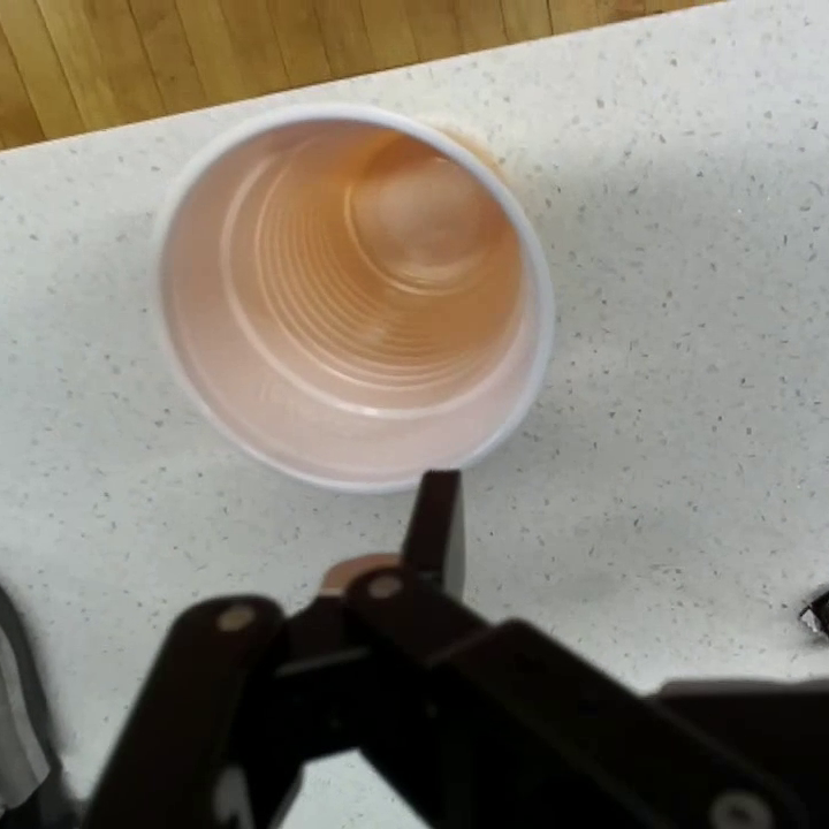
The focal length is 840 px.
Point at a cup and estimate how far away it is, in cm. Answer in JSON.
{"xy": [357, 297], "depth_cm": 28.4}
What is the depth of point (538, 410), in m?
0.328
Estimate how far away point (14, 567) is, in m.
0.372
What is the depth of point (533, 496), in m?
0.344
